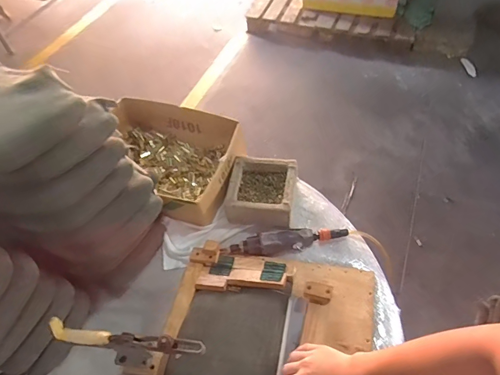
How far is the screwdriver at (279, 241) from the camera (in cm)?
87.7
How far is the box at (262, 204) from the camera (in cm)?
93.4
